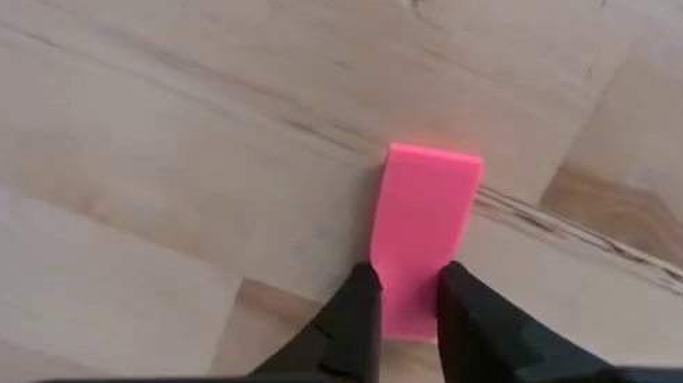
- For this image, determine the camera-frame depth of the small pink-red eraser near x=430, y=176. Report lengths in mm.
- Approximately 95 mm.
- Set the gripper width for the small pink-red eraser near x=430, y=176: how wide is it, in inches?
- Just about 0.8 in.
